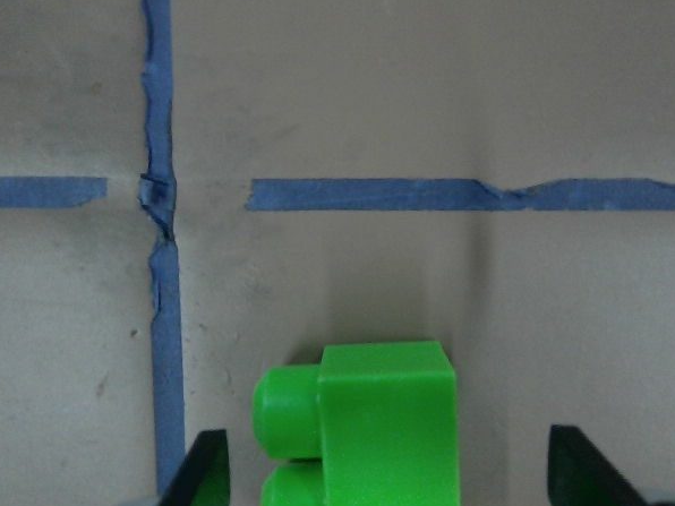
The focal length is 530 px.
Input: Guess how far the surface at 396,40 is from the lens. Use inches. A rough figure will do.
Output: 6 inches
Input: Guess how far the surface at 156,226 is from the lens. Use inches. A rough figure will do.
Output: 7 inches
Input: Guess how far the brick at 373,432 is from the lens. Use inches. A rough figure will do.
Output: 6 inches
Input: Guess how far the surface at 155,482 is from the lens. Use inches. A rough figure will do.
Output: 7 inches
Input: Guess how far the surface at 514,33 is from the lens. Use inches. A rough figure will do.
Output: 6 inches
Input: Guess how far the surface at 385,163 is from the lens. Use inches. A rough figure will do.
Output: 7 inches
